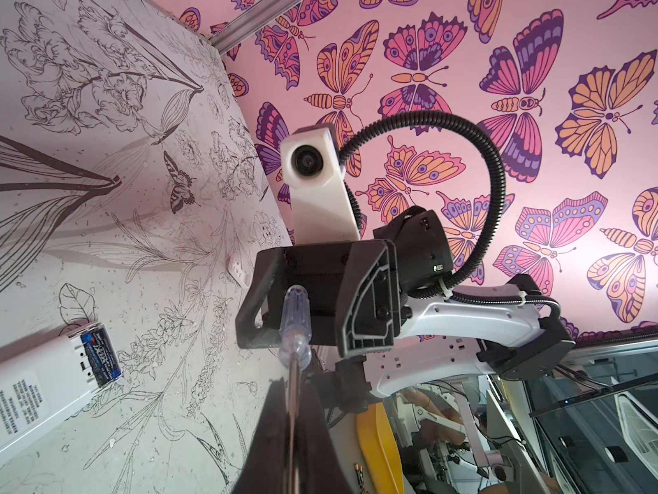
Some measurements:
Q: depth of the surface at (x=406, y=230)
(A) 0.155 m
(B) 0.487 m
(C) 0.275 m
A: (C)
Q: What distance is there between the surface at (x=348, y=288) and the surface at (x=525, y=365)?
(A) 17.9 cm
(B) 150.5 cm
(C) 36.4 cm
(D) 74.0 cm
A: (C)
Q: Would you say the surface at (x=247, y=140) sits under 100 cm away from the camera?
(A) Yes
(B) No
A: (A)
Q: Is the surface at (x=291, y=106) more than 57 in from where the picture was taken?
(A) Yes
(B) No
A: (B)
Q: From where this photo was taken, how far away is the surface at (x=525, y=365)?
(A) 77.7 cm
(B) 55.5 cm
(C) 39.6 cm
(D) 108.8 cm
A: (C)
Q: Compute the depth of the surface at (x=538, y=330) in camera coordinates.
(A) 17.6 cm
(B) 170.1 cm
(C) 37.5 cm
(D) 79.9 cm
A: (C)
